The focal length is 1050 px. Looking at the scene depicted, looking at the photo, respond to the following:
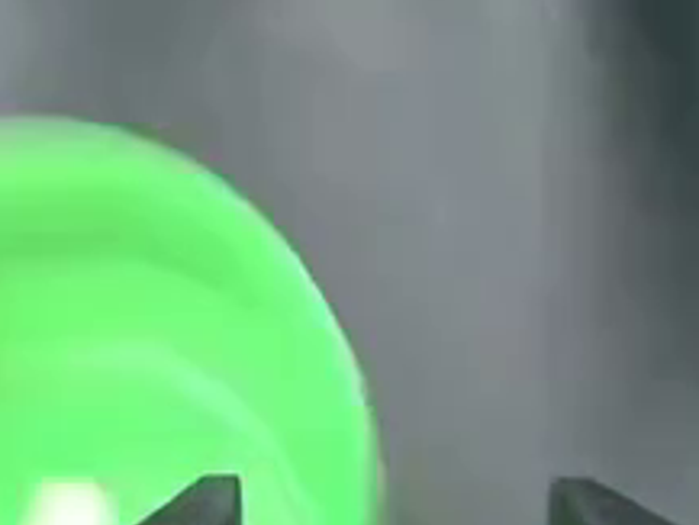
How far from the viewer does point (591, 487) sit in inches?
3.93

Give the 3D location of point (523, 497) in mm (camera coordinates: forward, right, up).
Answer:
(141, 23, -32)

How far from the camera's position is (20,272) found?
0.163 m

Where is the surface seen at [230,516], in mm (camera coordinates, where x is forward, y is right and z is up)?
(93, -11, -23)

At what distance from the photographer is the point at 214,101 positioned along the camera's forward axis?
19.4 centimetres

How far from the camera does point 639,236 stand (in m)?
0.161

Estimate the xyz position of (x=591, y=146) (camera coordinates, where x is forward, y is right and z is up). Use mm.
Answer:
(171, 38, 18)

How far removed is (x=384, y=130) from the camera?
0.182m

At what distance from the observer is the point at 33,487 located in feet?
0.507

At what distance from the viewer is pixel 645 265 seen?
0.157 meters

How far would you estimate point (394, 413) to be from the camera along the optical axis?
0.151 meters

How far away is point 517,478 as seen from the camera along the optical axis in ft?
0.467
